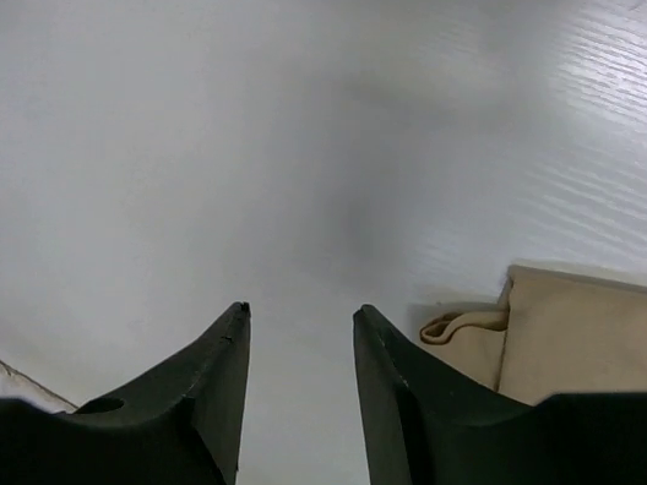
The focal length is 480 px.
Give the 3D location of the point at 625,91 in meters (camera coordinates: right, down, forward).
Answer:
(0.116, -0.058, 0.186)

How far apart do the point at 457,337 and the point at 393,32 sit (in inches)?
5.55

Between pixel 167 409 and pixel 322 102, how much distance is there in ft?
0.598

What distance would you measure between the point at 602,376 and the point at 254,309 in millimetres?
182

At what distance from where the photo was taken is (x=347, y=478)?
0.316 m

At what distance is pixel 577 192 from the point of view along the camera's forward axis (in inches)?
8.06

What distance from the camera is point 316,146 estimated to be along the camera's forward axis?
0.771 feet

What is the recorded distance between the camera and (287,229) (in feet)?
0.855

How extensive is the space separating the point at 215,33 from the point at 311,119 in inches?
2.52

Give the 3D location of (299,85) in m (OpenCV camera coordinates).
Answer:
(-0.011, -0.074, 0.226)

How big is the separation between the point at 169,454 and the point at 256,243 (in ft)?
0.699

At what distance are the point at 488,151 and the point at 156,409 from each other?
0.182 meters

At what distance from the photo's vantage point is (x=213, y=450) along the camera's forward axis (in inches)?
3.37

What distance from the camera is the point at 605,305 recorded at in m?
0.207

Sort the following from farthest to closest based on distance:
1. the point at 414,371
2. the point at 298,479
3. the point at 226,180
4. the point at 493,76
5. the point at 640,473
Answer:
the point at 298,479
the point at 226,180
the point at 493,76
the point at 414,371
the point at 640,473

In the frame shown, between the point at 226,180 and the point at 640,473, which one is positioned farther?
the point at 226,180

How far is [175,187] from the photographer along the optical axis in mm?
277

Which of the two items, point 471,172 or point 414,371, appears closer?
point 414,371

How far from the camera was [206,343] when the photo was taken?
4.22 inches

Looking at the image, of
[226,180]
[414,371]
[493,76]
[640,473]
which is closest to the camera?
[640,473]

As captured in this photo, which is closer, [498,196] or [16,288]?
[498,196]

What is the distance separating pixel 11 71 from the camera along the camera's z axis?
0.289 metres

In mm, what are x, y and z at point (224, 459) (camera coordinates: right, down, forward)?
(-20, 45, 99)
